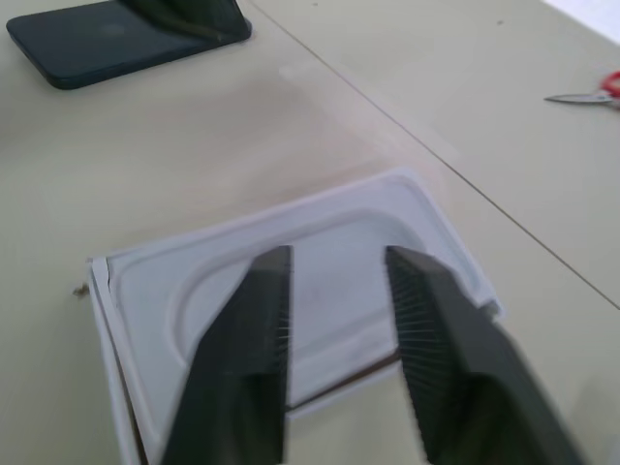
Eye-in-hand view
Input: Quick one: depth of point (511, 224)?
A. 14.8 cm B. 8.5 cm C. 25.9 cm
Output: C
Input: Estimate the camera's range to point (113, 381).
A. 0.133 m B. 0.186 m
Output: A
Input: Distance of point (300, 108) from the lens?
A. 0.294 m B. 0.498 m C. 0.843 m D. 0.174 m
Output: A
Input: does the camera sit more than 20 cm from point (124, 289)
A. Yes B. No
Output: B
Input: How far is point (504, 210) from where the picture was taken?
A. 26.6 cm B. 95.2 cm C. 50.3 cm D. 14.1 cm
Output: A
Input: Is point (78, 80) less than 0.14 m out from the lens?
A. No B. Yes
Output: A
